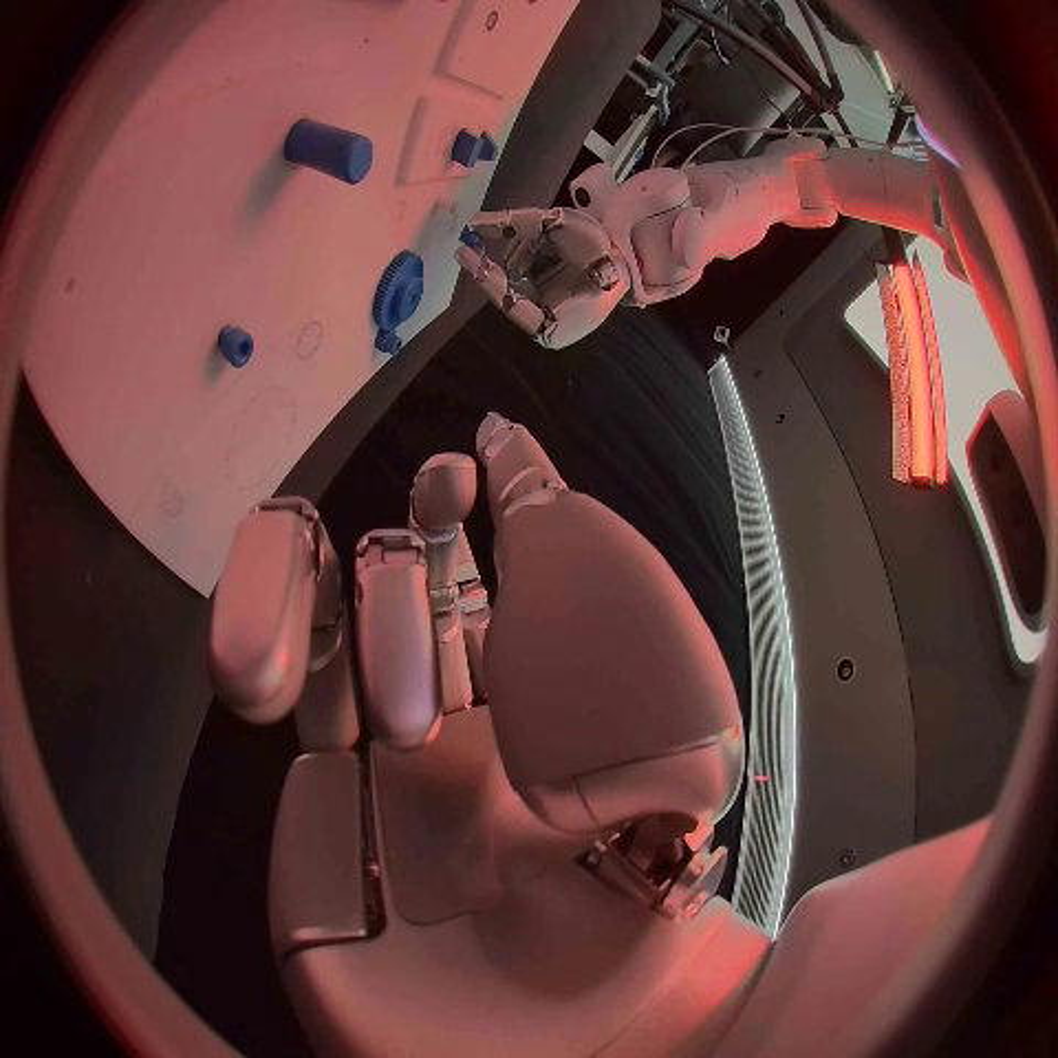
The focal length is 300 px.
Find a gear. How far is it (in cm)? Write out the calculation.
Position in the image: (397, 289)
Opposite edges: (397, 254), (397, 327)
Span in the image = 327 - 254 = 73 px
Actual span ≈ 5.4 cm
Depth = focal length × actual span / span in the image = 300 × 5.4 / 73 = 22.2 cm
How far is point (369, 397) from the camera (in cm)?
32.4
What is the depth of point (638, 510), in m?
1.171
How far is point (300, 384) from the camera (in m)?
0.173
